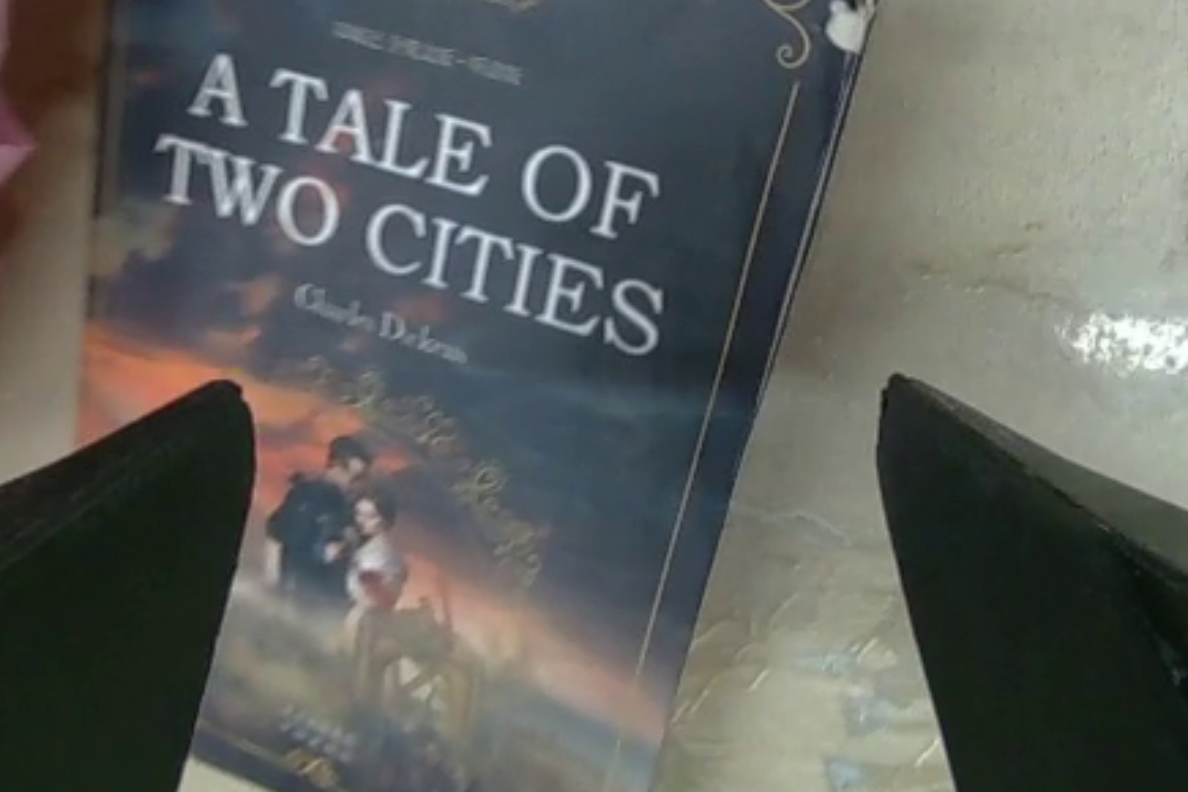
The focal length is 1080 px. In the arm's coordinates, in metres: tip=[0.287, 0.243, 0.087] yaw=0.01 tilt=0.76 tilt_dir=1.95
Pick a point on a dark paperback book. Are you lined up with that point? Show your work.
Dark paperback book: at (473, 135)
Going straight down, the gripper lands at: (648, 331)
Error right in the picture ≈ -0.033 m
Error up in the picture ≈ 0.035 m
Picture right, in the arm's axes = (cos(yaw), sin(yaw)) = (cos(0.01), sin(0.01)) = (1.000, 0.010)
Picture up, in the arm's axes = (-sin(yaw), cos(yaw)) = (-0.010, 1.000)
Move = error right × picture right + error up × picture up = -0.033 × (1.000, 0.010) + 0.035 × (-0.010, 1.000) = (-0.033, 0.035) m
Target = tip + move = (0.287, 0.243) + (-0.033, 0.035) = (0.254, 0.278) m
Length of the move = √((-0.033)² + 0.035²) = 0.048 m
Lined up (within 0.02 m)? 0.048 ≥ 0.02, so no
